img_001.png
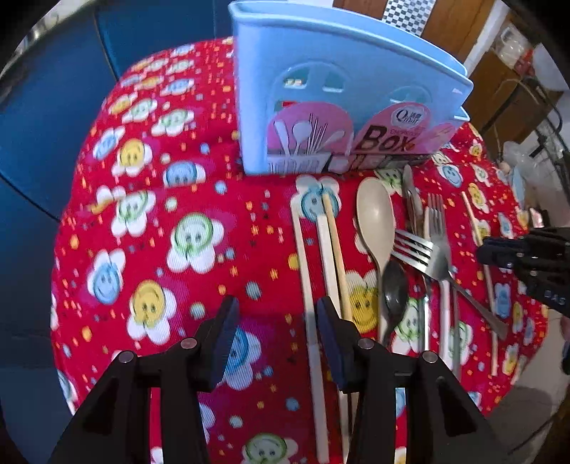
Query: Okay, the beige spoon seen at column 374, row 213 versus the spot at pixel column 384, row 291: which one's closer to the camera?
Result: the spot at pixel column 384, row 291
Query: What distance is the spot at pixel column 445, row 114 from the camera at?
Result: 10.2 cm
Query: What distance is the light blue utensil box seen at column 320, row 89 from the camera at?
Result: 8.6 cm
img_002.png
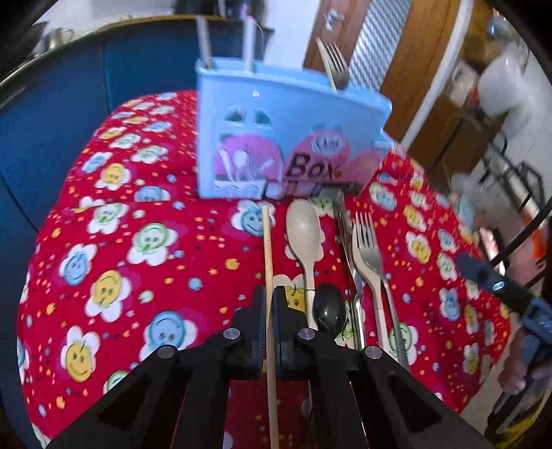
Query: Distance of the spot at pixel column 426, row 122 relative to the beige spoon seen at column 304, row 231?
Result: 147.5 cm
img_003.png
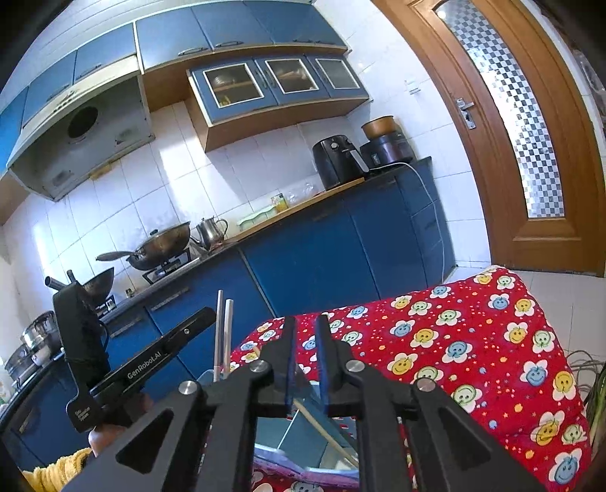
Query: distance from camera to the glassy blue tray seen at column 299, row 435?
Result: 15.3 cm
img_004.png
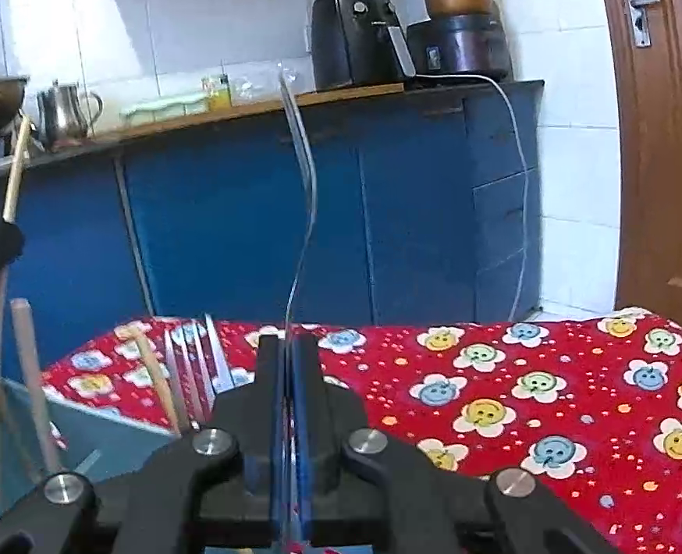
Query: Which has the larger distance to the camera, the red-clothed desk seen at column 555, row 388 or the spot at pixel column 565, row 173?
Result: the spot at pixel column 565, row 173
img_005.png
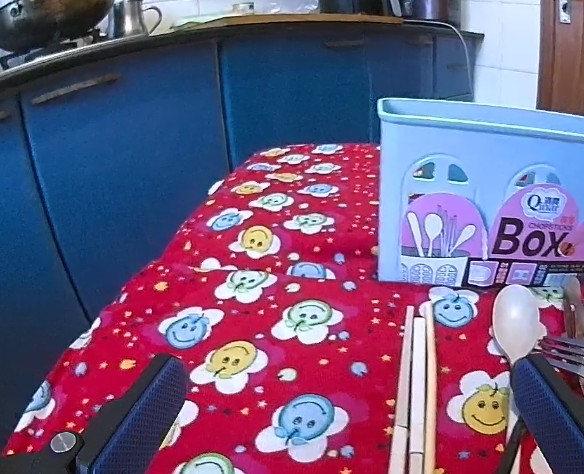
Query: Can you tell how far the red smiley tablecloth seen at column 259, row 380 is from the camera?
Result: 18.9 cm
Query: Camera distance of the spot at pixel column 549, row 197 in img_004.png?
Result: 143.7 cm
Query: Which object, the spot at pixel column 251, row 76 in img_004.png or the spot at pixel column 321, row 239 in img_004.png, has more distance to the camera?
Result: the spot at pixel column 251, row 76 in img_004.png
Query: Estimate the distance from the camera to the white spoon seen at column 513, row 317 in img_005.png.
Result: 19.0 cm
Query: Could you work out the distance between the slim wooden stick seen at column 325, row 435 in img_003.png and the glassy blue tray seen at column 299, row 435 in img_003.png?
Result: 2.2 cm
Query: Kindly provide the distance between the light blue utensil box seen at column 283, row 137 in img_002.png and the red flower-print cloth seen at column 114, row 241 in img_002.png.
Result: 15.4 cm
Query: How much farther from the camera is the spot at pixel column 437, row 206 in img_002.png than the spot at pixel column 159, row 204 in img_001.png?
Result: 12.0 cm
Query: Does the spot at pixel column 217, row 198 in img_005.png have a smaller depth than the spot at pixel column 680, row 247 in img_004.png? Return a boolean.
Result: true
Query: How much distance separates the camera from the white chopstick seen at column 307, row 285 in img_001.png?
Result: 12.5 cm
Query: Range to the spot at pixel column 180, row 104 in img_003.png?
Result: 100.8 cm
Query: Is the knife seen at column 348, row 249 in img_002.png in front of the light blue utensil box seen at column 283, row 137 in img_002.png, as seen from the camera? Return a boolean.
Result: false
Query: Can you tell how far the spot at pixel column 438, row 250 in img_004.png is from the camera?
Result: 116.5 cm
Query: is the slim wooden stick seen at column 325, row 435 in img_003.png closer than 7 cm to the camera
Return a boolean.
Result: false
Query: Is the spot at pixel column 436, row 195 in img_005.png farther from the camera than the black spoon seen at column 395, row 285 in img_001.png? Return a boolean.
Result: true
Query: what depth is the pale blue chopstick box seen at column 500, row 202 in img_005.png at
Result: 20.3 cm
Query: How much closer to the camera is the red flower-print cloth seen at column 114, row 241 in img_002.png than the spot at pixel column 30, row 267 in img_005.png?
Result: 41.6 cm
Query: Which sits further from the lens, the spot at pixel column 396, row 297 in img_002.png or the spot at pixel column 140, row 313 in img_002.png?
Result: the spot at pixel column 396, row 297 in img_002.png
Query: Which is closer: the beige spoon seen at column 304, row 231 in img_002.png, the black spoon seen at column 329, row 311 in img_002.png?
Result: the black spoon
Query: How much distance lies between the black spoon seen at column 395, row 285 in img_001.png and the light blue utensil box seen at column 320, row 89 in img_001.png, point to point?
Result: 11.6 cm
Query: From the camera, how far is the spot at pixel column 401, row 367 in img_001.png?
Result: 6.0 cm
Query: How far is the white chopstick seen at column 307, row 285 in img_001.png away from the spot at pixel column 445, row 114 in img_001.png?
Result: 15.5 cm
